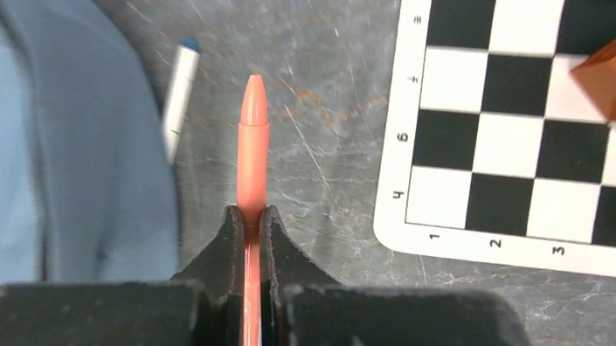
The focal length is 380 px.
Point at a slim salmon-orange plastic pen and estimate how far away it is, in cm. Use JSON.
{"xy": [252, 134], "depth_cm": 12.4}
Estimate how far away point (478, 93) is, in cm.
23.3
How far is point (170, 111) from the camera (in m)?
0.26
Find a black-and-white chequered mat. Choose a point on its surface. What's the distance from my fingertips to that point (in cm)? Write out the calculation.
Where the fingertips would meet: pixel (254, 213), depth ≈ 15.0 cm
Black-and-white chequered mat: pixel (501, 134), depth ≈ 23.3 cm
Ahead = object depth − fingertip depth = 23.3 − 15.0 = 8.3 cm
Right of the fingertips ≈ 15.3 cm
Down from the fingertips ≈ -3.9 cm
Total distance = √(ahead² + right² + down²) = √(8.3² + 15.3² + (-3.9)²) = 17.8 cm
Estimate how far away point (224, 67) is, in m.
0.26
